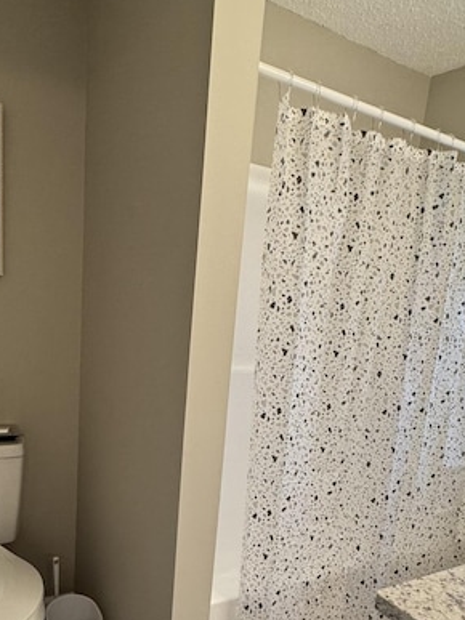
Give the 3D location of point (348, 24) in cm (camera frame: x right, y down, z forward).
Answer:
(49, -111, 254)

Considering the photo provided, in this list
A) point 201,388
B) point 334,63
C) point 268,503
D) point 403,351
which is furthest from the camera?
point 334,63

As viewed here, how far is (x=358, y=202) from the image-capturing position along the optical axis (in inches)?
67.5

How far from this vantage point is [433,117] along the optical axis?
112 inches

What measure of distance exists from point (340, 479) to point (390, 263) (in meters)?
0.74

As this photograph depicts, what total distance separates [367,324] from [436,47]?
147 centimetres

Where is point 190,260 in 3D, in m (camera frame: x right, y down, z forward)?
(-0.10, -0.09, 1.33)

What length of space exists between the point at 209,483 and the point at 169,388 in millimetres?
272

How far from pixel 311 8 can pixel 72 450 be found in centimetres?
201

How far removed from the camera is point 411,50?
2.66 meters

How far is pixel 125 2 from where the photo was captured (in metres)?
1.80

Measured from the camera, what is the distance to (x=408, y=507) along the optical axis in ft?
6.43

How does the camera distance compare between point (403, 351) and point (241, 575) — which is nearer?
point (241, 575)

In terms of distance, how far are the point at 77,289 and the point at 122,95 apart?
679 mm

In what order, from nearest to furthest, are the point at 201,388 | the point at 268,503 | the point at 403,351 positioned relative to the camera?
the point at 201,388
the point at 268,503
the point at 403,351

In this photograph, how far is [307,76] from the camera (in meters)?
2.55

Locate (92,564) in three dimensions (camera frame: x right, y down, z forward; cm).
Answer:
(-54, 98, 187)

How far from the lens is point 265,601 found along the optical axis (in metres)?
1.56

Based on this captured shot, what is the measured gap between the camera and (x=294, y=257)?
1.60m

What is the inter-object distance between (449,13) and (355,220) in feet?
3.73

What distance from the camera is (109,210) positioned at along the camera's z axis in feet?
6.05

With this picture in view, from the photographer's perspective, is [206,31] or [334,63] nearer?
[206,31]

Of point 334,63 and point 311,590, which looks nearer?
point 311,590
